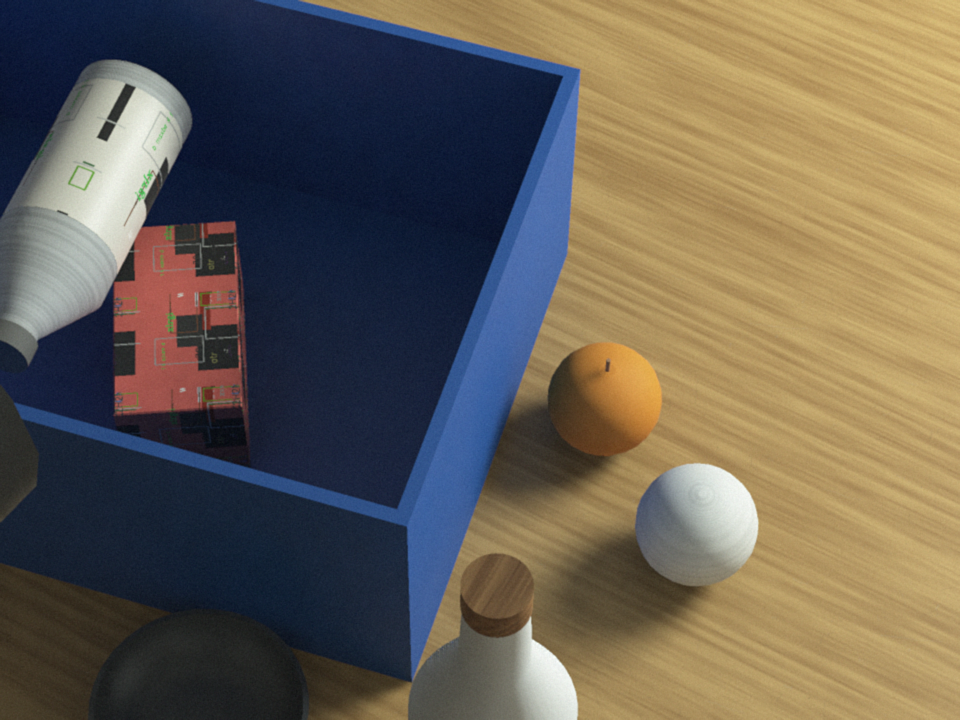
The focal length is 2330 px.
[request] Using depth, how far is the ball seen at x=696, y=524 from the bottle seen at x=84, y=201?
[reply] about 37cm
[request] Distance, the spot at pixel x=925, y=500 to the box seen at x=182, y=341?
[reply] about 43cm
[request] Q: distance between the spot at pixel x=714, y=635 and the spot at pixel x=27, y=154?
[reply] about 52cm
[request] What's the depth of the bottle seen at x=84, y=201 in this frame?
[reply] about 126cm
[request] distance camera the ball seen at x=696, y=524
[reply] about 124cm
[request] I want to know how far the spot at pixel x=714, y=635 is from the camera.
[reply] about 127cm
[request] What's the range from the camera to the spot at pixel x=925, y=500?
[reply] about 132cm
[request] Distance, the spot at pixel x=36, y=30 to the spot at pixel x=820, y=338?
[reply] about 50cm
